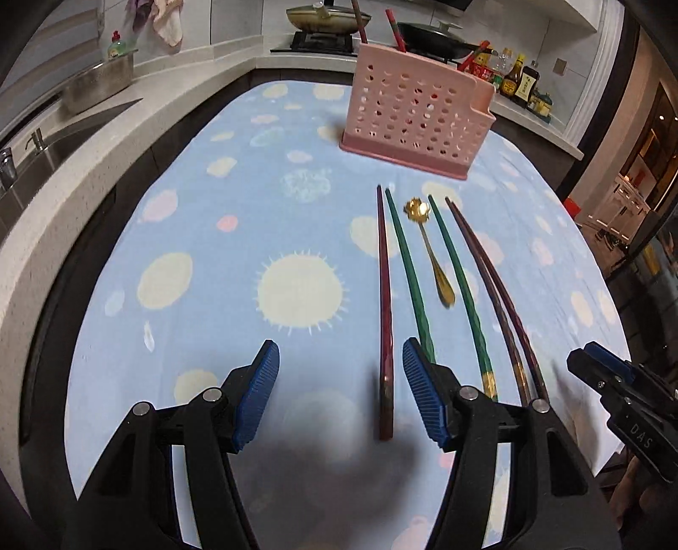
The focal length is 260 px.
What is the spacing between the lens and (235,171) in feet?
0.817

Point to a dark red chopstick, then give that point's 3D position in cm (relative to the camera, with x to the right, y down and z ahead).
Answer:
[383,305], at (3.2, 2.2, 18.8)

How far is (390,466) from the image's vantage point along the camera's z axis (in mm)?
123

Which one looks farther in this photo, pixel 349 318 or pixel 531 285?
pixel 531 285

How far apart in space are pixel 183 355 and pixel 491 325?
235mm

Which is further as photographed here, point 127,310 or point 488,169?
point 488,169

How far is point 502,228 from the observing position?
271 mm

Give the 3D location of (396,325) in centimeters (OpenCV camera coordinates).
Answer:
(4.1, 3.6, 18.0)

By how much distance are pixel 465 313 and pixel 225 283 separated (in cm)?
18.8

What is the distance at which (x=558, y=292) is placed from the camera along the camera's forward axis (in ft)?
0.745

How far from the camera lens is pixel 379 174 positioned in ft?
0.944

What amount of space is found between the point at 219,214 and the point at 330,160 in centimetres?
14.9

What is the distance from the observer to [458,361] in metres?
0.169

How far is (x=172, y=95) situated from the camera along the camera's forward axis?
0.926 ft

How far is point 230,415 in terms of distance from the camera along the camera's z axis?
0.226 feet

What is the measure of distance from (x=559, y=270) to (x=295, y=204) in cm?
33.5

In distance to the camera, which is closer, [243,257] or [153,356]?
[153,356]

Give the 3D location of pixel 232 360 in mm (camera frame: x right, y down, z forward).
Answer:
(-67, 54, 149)
